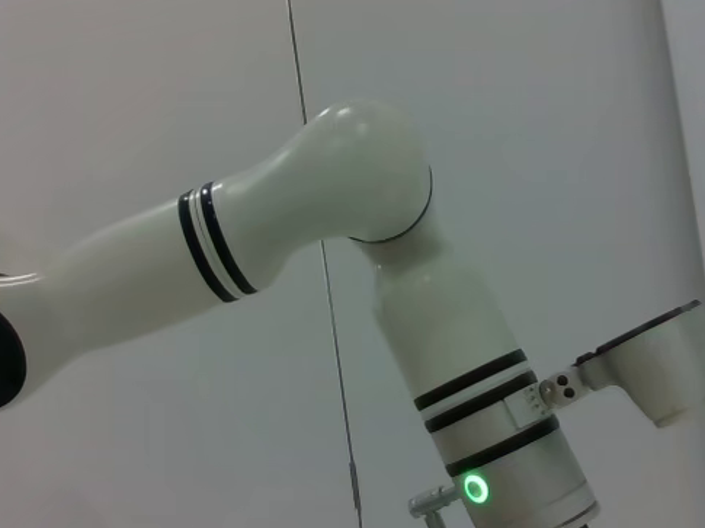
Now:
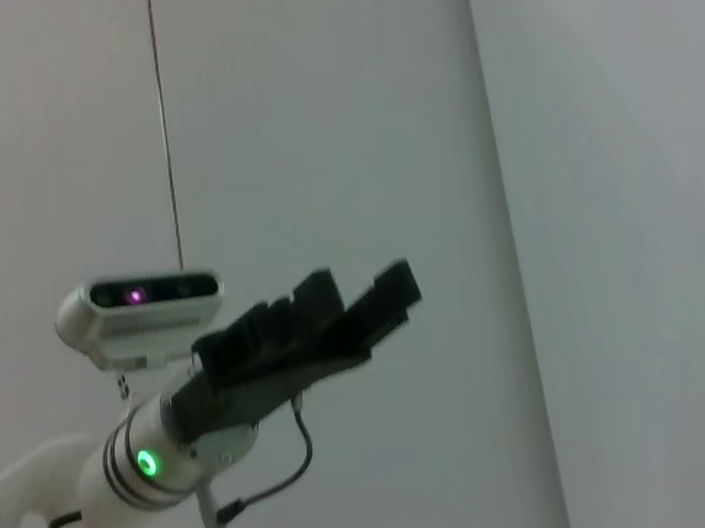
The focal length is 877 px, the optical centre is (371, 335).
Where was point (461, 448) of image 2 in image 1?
[604, 313]
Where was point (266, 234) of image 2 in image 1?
[393, 84]
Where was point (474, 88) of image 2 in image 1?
out of view
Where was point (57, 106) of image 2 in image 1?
out of view
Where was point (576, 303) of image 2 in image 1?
out of view
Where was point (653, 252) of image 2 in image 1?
out of view
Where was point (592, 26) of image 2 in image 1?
out of view
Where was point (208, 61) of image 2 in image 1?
out of view
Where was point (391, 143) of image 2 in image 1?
out of view
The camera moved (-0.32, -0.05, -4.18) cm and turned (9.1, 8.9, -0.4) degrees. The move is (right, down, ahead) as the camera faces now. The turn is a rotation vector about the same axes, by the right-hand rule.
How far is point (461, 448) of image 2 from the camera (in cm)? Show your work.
Match in image 1: (604, 313)
Lens distortion: small
With the camera's turn undone = (604, 313) rotated by (-9.1, -8.9, 0.4) degrees = (464, 453)
Shift in y = 453 − 448 = 5 px, too small to triangulate
Depth by eye ≈ 90.6 cm
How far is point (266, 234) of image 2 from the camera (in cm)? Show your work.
Match in image 1: (393, 84)
Lens distortion: small
With the camera's turn undone = (393, 84) rotated by (-9.1, -8.9, 0.4) degrees = (259, 228)
Shift in x = 259 − 266 = -7 px, too small to triangulate
Depth by eye ≈ 88.3 cm
